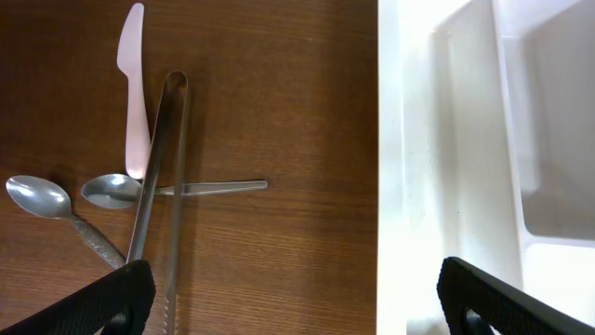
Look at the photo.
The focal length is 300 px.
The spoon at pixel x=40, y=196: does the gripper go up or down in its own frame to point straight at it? down
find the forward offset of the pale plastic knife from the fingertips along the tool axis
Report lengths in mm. 230 mm
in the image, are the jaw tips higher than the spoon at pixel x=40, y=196 no
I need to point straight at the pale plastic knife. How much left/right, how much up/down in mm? left: 155 mm, then up: 54 mm
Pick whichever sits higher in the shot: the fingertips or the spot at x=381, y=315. the fingertips
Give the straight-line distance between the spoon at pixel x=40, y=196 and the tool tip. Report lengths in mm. 234 mm
